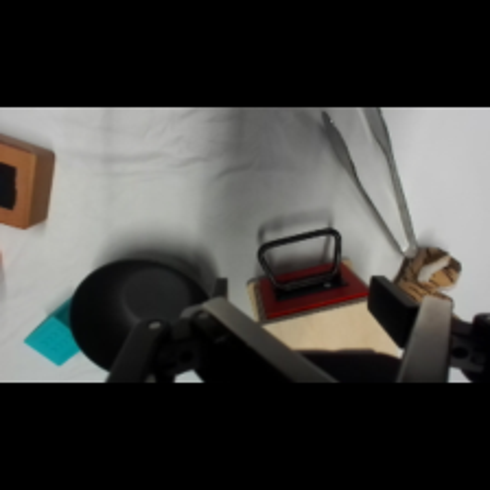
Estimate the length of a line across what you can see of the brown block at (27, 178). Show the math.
True size ≈ 8.8 cm
Endpoints: (27, 145), (27, 226)
Size in pixels = 226 − 145 = 81 px
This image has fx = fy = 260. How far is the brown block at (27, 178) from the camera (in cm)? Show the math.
Distance = focal length × true size ÷ size in pixels = 260 × 8.8 ÷ 81 = 28.2 cm
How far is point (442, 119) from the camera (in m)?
0.34
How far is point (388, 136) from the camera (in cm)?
33.4
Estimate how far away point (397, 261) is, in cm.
40.2
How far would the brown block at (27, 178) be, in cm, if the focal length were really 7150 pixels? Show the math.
Distance = focal length × true size ÷ size in pixels = 7150 × 8.8 ÷ 81 = 776.8 cm
